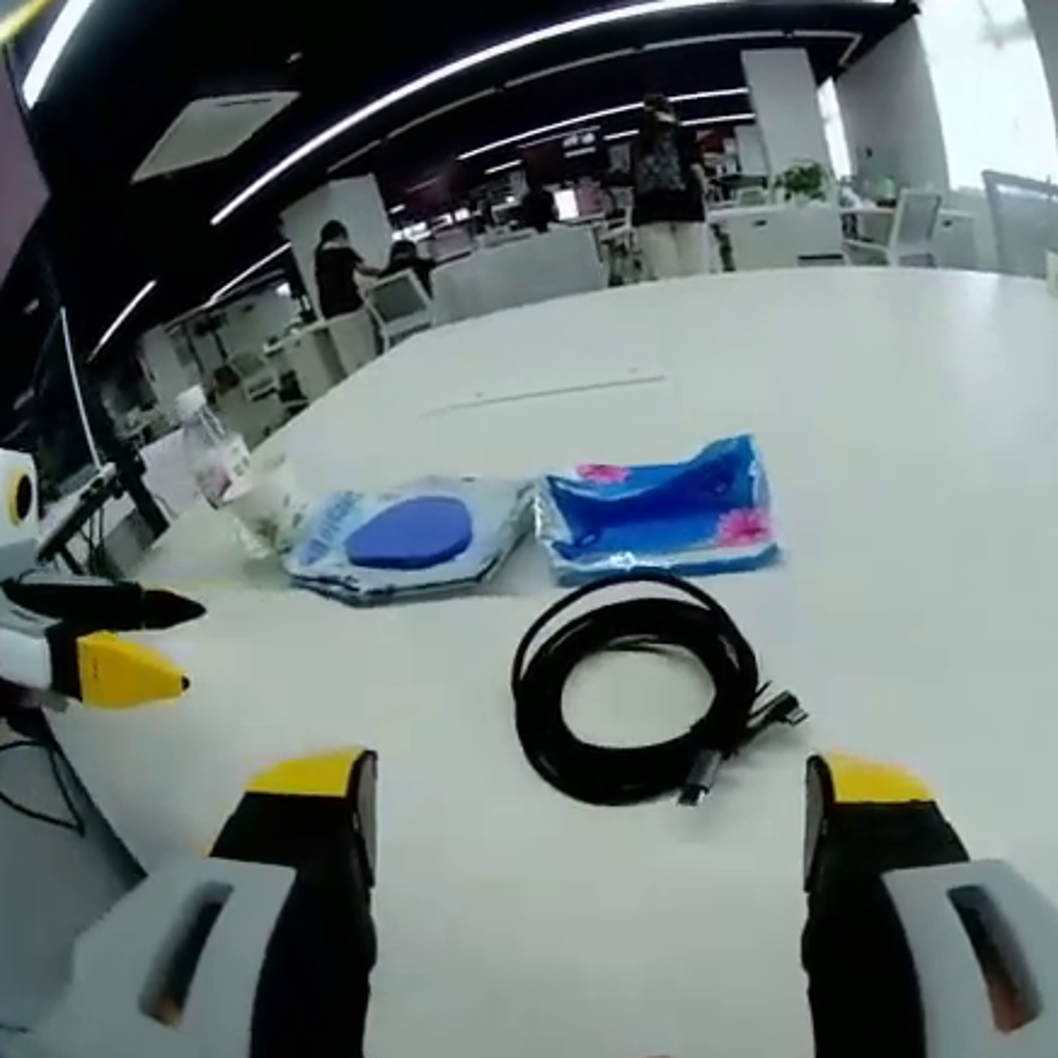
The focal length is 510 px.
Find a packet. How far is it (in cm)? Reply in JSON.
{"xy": [664, 502], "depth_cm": 29.9}
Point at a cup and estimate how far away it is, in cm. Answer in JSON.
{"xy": [269, 499], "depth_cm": 36.1}
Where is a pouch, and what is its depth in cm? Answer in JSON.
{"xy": [407, 536], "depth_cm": 35.7}
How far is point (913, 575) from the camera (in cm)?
22.7
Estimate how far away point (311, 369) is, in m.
3.82
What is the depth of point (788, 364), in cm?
47.2
